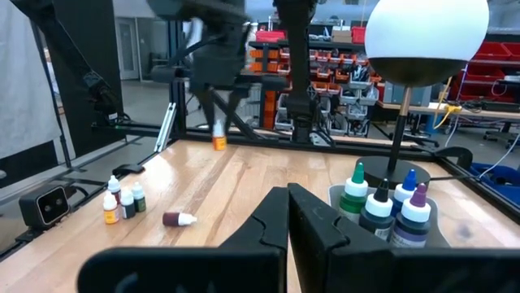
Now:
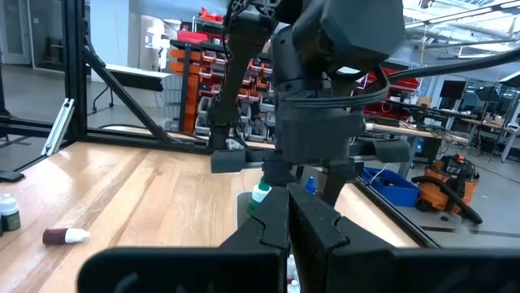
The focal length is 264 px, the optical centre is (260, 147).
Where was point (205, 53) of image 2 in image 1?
[282, 50]
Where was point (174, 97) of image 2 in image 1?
[254, 96]
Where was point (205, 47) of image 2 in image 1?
[283, 44]
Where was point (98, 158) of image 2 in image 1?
[196, 153]
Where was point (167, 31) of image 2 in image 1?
hidden
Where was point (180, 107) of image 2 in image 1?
[260, 105]
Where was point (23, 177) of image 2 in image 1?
[143, 169]
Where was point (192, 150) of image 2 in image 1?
[277, 145]
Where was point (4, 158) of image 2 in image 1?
[124, 155]
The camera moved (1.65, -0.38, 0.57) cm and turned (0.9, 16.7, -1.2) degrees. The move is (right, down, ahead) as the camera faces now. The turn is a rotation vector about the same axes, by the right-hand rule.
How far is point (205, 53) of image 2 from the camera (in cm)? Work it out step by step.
Match in image 1: (282, 50)
Lens distortion: small
With the camera's turn undone = (282, 50) rotated by (-0.9, -16.7, 1.2) degrees = (206, 53)
Disparity in x = 206 - 205 = 1 px, too small to triangulate
Depth by eye: about 227.1 cm
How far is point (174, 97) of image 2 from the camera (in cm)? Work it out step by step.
Match in image 1: (254, 96)
Lens distortion: small
With the camera's turn undone = (254, 96) rotated by (-0.9, -16.7, 1.2) degrees = (175, 97)
Disparity in x = 175 - 174 = 1 px, too small to triangulate
Depth by eye: about 262.6 cm
